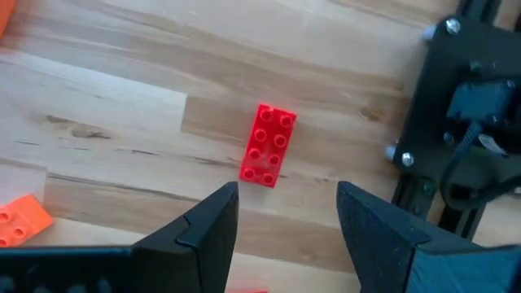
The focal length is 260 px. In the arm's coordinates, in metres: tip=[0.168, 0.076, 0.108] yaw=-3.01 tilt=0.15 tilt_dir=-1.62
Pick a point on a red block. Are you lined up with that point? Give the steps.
Red block: pixel (272, 129)
Going straight down, the gripper lands at: (274, 143)
Offset right in the picture ≈ -0.002 m
Offset up in the picture ≈ 0.010 m
Picture right, in the arm's axes = (cos(yaw), sin(yaw)) = (cos(-3.01), sin(-3.01)) = (-0.991, -0.131)
Picture up, in the arm's axes = (-sin(yaw), cos(yaw)) = (0.131, -0.991)
Move = offset right · picture right + offset up · picture up = -0.002 · (-0.991, -0.131) + 0.010 · (0.131, -0.991) = (0.003, -0.010) m
Target = tip + move = (0.168, 0.076) + (0.003, -0.010) = (0.171, 0.066) m
Length of the move = √(0.003² + (-0.010)²) = 0.010 m
Lined up (within 0.02 m)? 0.010 < 0.02, so yes
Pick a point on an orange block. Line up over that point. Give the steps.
Orange block: pixel (26, 219)
Going straight down, the gripper lands at: (274, 143)
Offset right in the picture ≈ -0.201 m
Offset up in the picture ≈ -0.059 m
Picture right, in the arm's axes = (cos(yaw), sin(yaw)) = (cos(-3.01), sin(-3.01)) = (-0.991, -0.131)
Picture up, in the arm's axes = (-sin(yaw), cos(yaw)) = (0.131, -0.991)
Move = offset right · picture right + offset up · picture up = -0.201 · (-0.991, -0.131) + (-0.059) · (0.131, -0.991) = (0.191, 0.085) m
Target = tip + move = (0.168, 0.076) + (0.191, 0.085) = (0.359, 0.161) m
Length of the move = √(0.191² + 0.085²) = 0.209 m
Lined up to begin with (within 0.02 m)? 0.209 ≥ 0.02, so no
